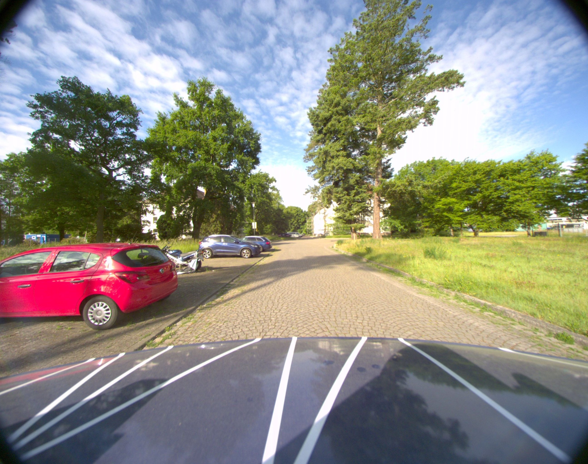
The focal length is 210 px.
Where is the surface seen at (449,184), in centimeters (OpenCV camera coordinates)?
(2237, -720, 2992)

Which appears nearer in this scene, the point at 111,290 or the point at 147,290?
the point at 111,290

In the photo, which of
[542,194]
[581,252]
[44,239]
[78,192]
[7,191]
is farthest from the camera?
[44,239]

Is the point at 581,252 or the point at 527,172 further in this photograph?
the point at 527,172

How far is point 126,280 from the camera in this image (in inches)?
146

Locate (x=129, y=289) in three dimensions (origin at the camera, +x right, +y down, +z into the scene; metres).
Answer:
(-2.99, 0.99, 3.72)

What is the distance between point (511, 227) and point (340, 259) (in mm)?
69559

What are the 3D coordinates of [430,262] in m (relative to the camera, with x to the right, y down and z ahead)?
(5.82, 1.20, 8.86)

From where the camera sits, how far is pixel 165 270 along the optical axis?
15.4ft

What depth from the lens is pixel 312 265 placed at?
34.1ft

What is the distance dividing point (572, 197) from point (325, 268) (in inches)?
1106

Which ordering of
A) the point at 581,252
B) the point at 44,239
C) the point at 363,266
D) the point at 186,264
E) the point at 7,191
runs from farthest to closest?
the point at 44,239
the point at 7,191
the point at 581,252
the point at 363,266
the point at 186,264

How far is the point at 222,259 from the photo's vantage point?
45.9 feet

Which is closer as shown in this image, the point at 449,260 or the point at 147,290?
the point at 147,290

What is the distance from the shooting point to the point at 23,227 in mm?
31780

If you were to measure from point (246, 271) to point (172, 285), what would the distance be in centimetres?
503

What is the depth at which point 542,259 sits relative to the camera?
877 cm

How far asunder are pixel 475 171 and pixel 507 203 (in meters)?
5.41

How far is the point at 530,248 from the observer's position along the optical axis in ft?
42.1

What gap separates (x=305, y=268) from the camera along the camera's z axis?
31.1 ft

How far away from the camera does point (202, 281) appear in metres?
7.64

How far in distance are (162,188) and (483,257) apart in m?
27.7

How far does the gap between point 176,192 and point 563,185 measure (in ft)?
153
